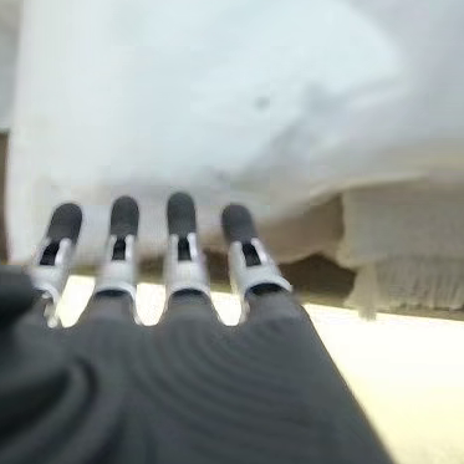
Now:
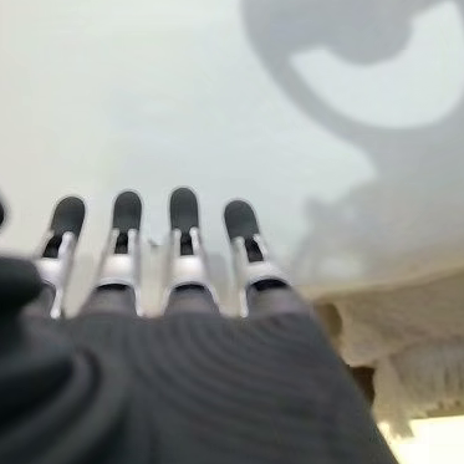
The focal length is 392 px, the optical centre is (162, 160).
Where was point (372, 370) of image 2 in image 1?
[357, 270]
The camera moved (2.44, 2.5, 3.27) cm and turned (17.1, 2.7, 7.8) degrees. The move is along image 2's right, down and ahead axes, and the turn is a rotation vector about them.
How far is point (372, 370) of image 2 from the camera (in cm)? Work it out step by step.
Same point in image 1: (357, 270)
Lens distortion: too large to triangulate
Depth by eye ≈ 27.7 cm
